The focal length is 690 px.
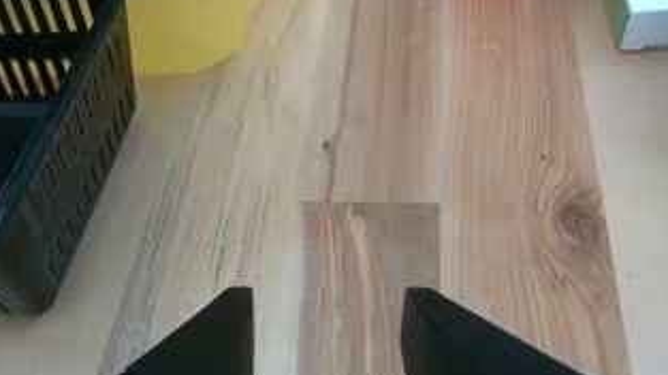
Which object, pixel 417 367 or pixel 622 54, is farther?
pixel 622 54

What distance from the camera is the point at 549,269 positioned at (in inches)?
7.30

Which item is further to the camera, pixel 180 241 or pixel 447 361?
pixel 180 241

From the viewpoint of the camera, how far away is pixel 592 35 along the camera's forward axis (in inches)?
9.64

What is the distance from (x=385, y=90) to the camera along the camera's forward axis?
23.8 centimetres

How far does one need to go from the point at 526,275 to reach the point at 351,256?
46mm

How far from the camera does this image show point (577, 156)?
210 mm

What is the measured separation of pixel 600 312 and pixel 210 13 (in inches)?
6.03

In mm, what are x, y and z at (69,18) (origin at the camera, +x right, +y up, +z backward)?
(-86, 55, -218)

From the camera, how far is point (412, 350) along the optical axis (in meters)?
0.101

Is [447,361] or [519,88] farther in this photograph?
[519,88]

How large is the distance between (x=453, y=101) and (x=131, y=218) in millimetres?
110

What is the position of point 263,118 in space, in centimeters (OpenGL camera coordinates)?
(-2.4, 2.4, -23.5)

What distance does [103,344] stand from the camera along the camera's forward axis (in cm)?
18.2

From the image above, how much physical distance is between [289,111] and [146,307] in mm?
84

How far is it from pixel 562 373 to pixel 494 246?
117 mm

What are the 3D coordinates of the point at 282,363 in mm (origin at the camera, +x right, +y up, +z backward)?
(-13, -45, -175)

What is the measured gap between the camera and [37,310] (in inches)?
7.13

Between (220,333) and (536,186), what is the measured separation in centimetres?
14.0

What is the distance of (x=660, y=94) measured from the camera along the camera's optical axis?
0.222 meters

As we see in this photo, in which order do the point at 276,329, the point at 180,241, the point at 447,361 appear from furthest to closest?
the point at 180,241
the point at 276,329
the point at 447,361

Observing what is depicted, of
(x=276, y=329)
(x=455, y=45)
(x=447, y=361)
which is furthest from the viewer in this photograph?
(x=455, y=45)

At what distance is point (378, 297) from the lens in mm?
185
